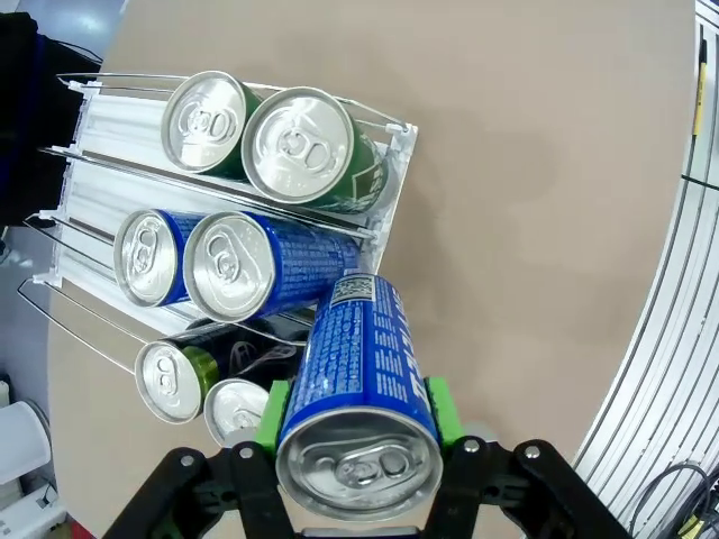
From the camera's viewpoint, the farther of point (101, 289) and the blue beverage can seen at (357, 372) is point (101, 289).
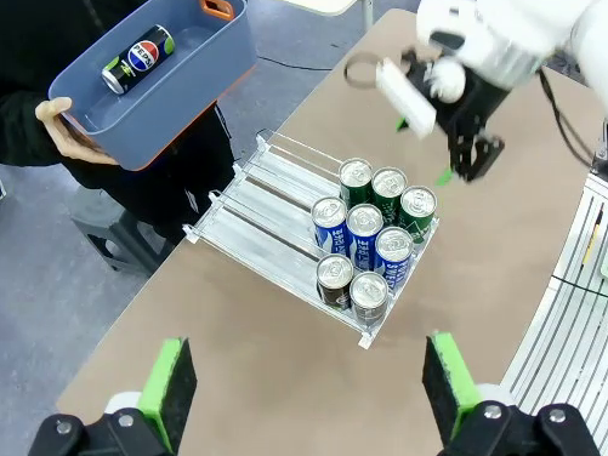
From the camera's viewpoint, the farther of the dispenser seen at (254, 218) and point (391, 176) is the dispenser seen at (254, 218).
